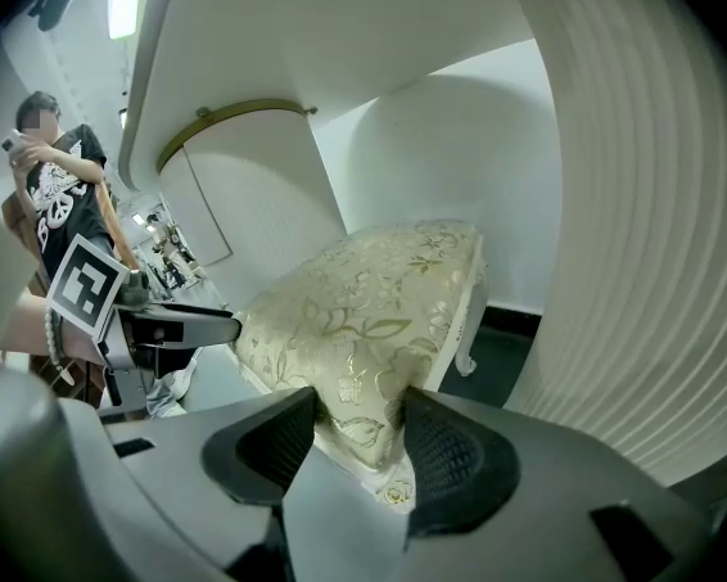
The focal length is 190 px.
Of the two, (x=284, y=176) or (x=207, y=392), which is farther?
(x=207, y=392)

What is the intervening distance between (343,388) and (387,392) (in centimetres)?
2.4

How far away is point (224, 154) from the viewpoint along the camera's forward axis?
9.68 inches

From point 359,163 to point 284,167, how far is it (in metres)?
0.346

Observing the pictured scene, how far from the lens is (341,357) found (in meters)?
0.108

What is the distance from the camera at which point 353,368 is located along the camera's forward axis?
10.3 centimetres

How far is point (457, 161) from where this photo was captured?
405 mm

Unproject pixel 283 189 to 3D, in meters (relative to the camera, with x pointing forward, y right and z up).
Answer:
(0.327, -0.149, 0.191)

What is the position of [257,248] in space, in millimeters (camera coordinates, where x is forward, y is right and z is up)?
(337, -199, 81)

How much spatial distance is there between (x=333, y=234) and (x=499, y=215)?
41.0 cm

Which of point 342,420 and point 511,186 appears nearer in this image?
point 342,420

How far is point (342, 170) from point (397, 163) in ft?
0.732

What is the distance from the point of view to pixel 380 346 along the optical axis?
109 millimetres

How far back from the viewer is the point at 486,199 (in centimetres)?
41.3

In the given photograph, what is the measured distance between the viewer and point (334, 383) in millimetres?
102

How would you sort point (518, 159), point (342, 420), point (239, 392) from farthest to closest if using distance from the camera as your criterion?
point (239, 392) → point (518, 159) → point (342, 420)

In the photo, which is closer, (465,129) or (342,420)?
(342,420)

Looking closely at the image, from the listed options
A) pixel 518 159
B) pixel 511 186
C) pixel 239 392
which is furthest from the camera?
pixel 239 392

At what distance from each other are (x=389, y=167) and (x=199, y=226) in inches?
20.16

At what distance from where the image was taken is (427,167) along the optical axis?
0.462 meters

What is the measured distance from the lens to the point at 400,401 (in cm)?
9.4

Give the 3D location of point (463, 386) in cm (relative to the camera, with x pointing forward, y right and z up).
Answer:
(44.7, 26.1, -24.6)

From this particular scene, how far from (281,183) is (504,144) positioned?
0.473 meters
